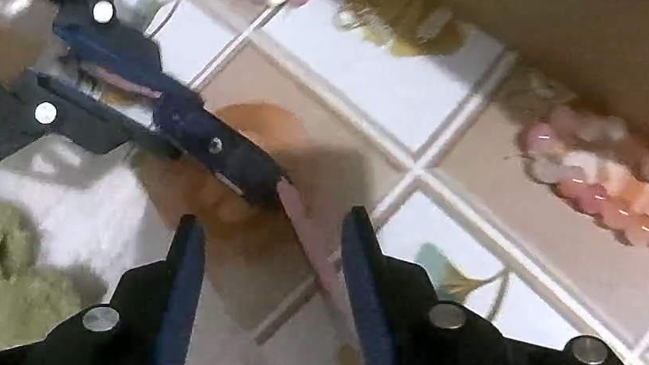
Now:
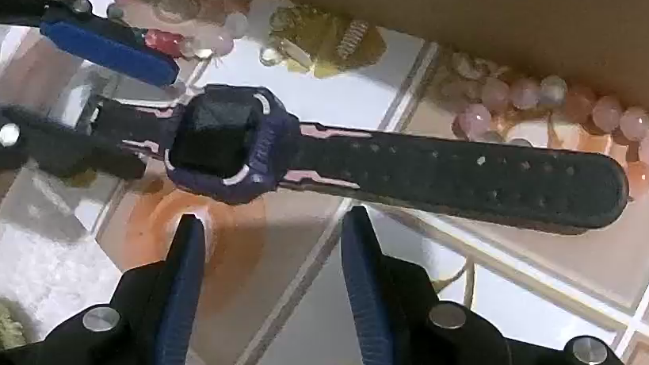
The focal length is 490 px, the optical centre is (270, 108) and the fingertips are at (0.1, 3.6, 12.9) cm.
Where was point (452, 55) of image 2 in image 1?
[528, 69]
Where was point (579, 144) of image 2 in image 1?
[624, 185]
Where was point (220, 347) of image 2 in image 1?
[251, 300]
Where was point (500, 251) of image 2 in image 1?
[534, 265]
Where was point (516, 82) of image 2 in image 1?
[582, 113]
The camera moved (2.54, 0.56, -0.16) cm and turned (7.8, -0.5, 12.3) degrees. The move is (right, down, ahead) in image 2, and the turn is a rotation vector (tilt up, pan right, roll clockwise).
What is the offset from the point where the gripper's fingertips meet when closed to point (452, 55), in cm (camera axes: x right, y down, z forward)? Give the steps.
Same point in image 1: (528, 69)
Lens distortion: too large to triangulate
Depth by eye ≈ 14.4 cm
Right of the camera ≈ 5.7 cm
Down from the camera ≈ -1.6 cm
From the fingertips = (right, down, depth) - fingertips = (5.7, -1.6, 14.4) - (0.1, 3.6, 12.9) = (5.6, -5.2, 1.5) cm
Between the fingers? no
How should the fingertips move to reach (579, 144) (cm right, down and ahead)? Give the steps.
Same point in image 1: (624, 185)
Lens distortion: too large to triangulate
Depth by eye ≈ 11.3 cm
Right of the camera ≈ 8.4 cm
Down from the camera ≈ 1.0 cm
From the fingertips = (right, down, depth) - fingertips = (8.4, 1.0, 11.3) - (0.1, 3.6, 12.9) = (8.3, -2.6, -1.6) cm
Between the fingers? no
